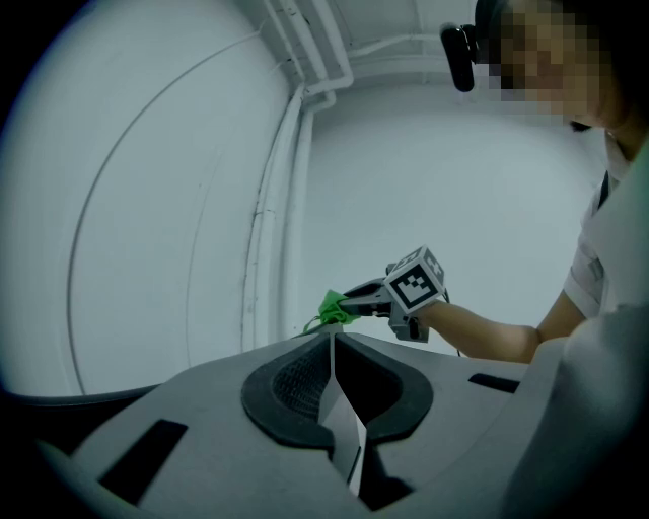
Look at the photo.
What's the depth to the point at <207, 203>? 398 millimetres.
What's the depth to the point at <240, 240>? 536 millimetres.
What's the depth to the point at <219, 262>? 447 millimetres.
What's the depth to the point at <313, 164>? 1157 millimetres.
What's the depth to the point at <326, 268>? 928 millimetres.
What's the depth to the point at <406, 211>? 855 millimetres.
